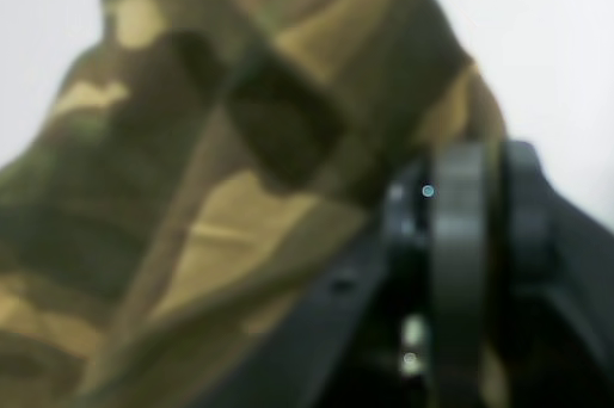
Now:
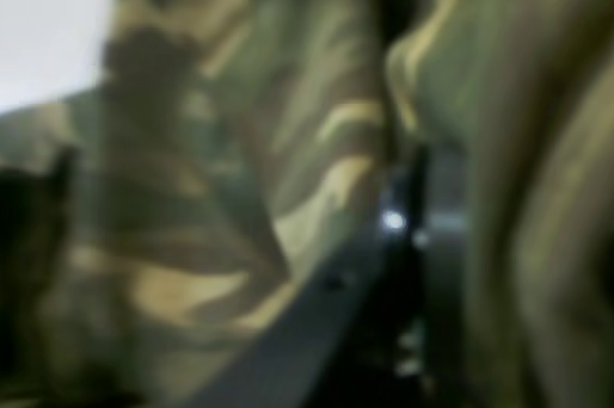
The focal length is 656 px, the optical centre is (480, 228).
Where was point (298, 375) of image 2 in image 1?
on the gripper
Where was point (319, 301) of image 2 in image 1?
on the gripper
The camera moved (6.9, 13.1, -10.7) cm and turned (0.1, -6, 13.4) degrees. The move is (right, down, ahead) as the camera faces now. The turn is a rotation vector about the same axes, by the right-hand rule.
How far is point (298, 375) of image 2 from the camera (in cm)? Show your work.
Match in image 1: it moves with the camera, so can't triangulate
Estimated depth ≈ 6.8 cm
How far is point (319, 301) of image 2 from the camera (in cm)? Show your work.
Match in image 1: it moves with the camera, so can't triangulate
Estimated depth ≈ 8.2 cm
